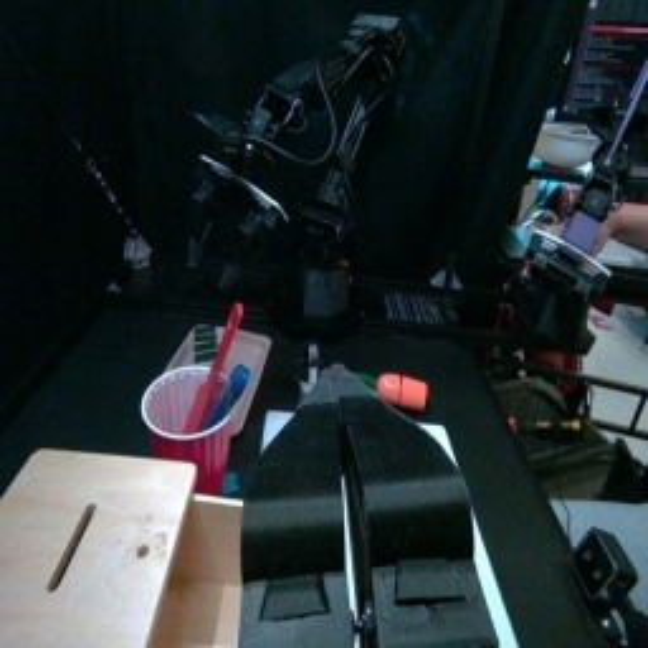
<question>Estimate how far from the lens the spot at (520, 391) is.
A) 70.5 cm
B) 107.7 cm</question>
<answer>B) 107.7 cm</answer>
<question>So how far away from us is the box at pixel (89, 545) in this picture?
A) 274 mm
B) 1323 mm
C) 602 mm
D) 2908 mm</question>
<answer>A) 274 mm</answer>
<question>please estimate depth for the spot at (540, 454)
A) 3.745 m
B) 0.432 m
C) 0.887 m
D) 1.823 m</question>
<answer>C) 0.887 m</answer>
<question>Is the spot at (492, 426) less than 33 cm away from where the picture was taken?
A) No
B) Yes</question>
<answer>A) No</answer>
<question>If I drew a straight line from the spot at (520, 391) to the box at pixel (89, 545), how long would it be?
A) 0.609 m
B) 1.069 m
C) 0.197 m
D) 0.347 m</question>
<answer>B) 1.069 m</answer>
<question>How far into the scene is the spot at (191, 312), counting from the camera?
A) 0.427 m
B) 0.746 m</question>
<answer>B) 0.746 m</answer>
